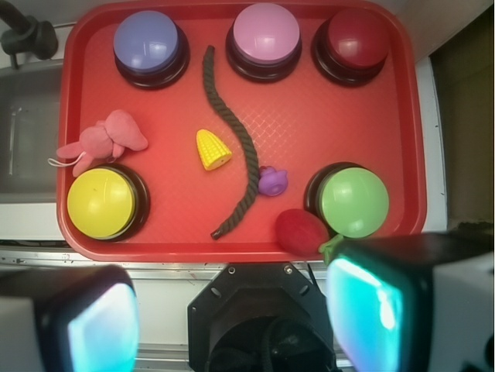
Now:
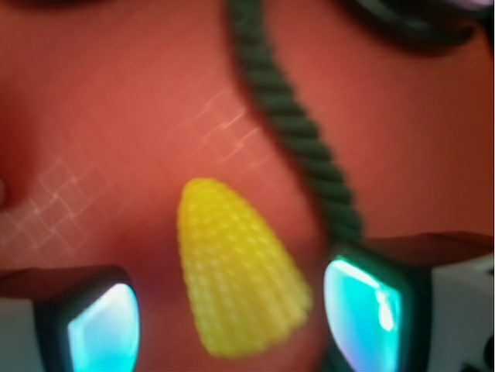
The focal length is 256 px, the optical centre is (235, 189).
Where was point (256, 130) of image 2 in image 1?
[218, 117]
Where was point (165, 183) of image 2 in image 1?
[193, 136]
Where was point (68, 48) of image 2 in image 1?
[160, 101]
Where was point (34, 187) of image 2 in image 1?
[155, 142]
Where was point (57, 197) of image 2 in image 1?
[162, 144]
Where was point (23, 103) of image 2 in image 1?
[149, 118]
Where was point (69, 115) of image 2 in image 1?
[163, 120]
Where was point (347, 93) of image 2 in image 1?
[247, 101]
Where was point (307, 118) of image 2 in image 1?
[229, 110]
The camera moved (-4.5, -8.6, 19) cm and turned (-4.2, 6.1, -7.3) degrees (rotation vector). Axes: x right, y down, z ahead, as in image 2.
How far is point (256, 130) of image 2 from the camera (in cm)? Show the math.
In image 1: (218, 117)
Lens distortion: small
With the camera's turn undone = (218, 117) rotated by (4.2, -6.1, 7.3) degrees = (201, 92)
Shift in x = 201 - 256 = -55 px
Pixels from centre = 201 - 235 = -34 px
Depth = (focal length · move right - pixels from centre · move ahead) / shift = (256 · (-4.5) - (-34) · 19) / (-55) = (-1152 - (-646)) / (-55) = -506 / (-55) = 9.2 cm
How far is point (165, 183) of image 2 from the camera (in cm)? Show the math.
In image 1: (193, 136)
Lens distortion: small
With the camera's turn undone = (193, 136) rotated by (4.2, -6.1, 7.3) degrees = (172, 108)
Shift in y = 108 - 183 = -75 px
Pixels from centre = 108 - 189 = -81 px
Depth = (focal length · move down - pixels from centre · move ahead) / shift = (256 · (-8.6) - (-81) · 19) / (-75) = (-2201.6 - (-1539)) / (-75) = -662.6 / (-75) = 8.8 cm
